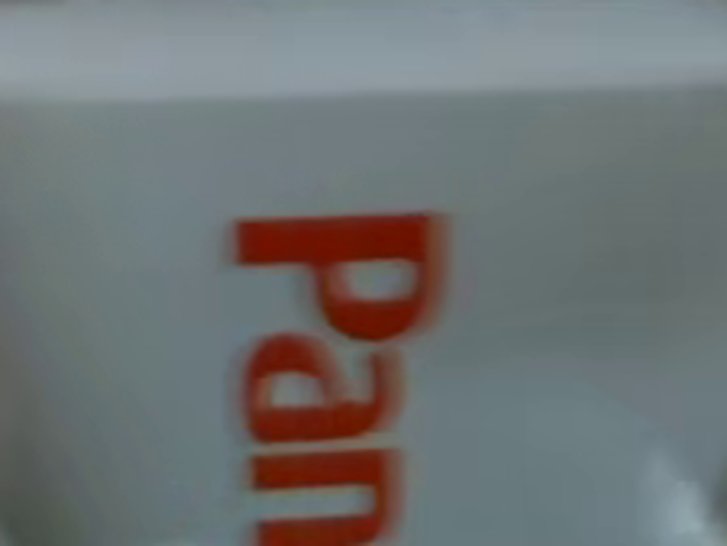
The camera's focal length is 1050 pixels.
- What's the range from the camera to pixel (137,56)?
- 0.051 m.
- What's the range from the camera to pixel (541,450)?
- 0.059 m.
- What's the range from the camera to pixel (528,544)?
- 0.062 m.
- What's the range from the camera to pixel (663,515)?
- 0.063 m.
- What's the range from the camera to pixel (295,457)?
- 0.058 m.
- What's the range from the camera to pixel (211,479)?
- 0.058 m.
